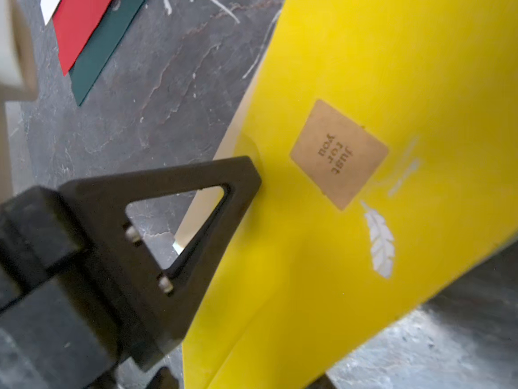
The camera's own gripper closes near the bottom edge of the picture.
What's the fingertip-to-target distance if the target is the bright yellow paper envelope near x=497, y=56? Reply in plain English.
The Euclidean distance from the gripper fingertips to the bright yellow paper envelope near x=497, y=56 is 11.1 cm.
Lateral offset direction of the tan sticker near x=337, y=154 relative to the TCP: left or right? Reply in plain English.
To grasp the tan sticker near x=337, y=154, the jaws have to slide right.
how far ahead of the gripper tips is the tan sticker near x=337, y=154 along its axis
Reply in plain English.
In the gripper's forward direction, the gap from the tips to the tan sticker near x=337, y=154 measures 4.7 cm.
Does the hand have to go higher or lower in its camera image to point at the tan sticker near x=337, y=154? Reply in plain English.
In the camera picture, the jaws need to travel toward the tan sticker near x=337, y=154 by going up.
